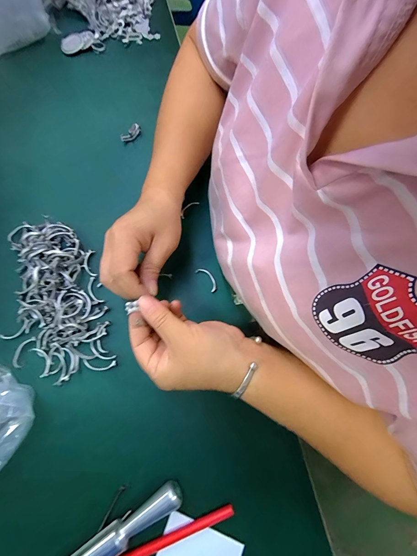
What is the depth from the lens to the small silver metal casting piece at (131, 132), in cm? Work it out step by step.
Edges: (122, 142), (140, 126)
Real span across the view ≈ 3.4 cm
Apparent span = sqrt((140 - 122)^2 + (142 - 126)^2) = 24 px
Focal length ≈ 260 px
Depth = focal length * real span / apparent span = 260 * 3.4 / 24 = 36.8 cm
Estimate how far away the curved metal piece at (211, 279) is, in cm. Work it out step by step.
Edges: (197, 268), (216, 291)
Real span across the view ≈ 3.7 cm
Apparent span = sqrt((216 - 197)^2 + (291 - 268)^2) = 30 px
Depth = focal length * real span / apparent span = 260 * 3.7 / 30 = 32.1 cm
